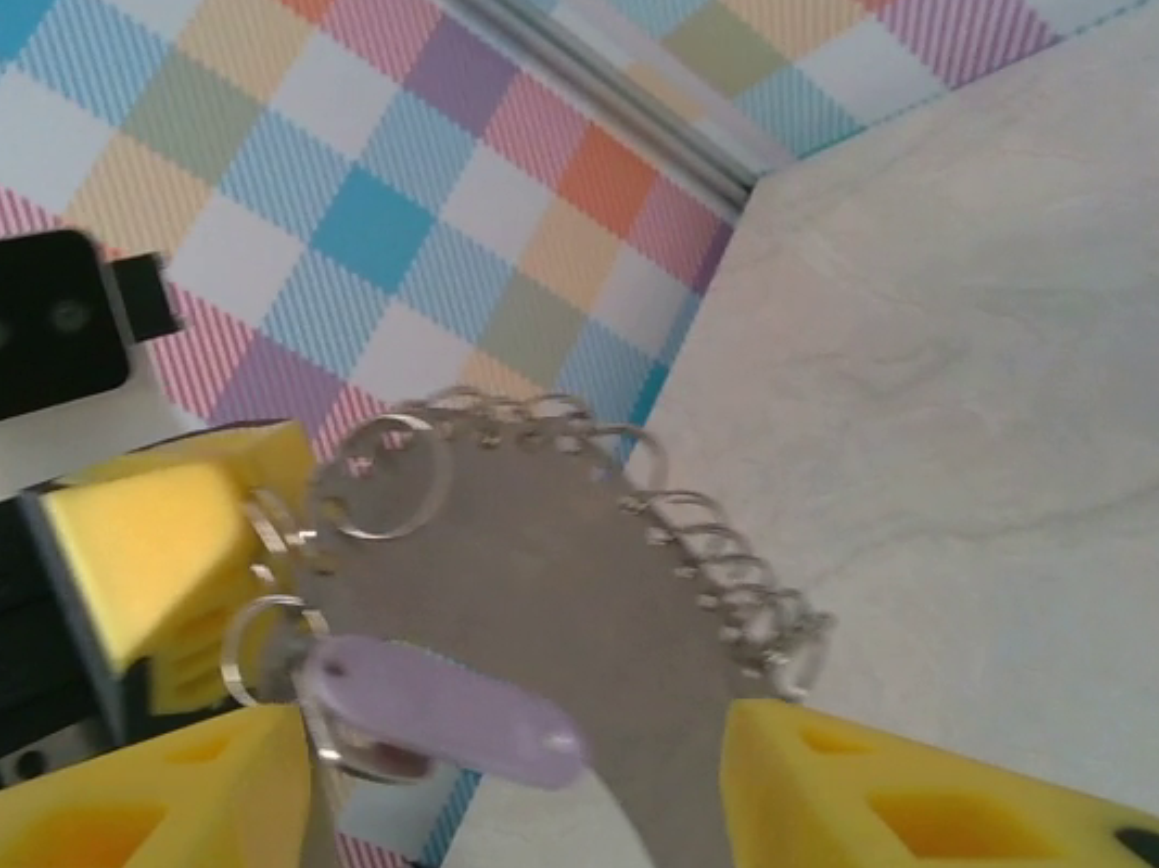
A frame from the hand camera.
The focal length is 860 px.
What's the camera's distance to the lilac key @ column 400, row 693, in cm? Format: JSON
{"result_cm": 12.9}

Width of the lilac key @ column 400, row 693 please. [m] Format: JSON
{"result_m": 0.015}

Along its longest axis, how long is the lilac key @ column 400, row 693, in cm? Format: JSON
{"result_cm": 4.5}

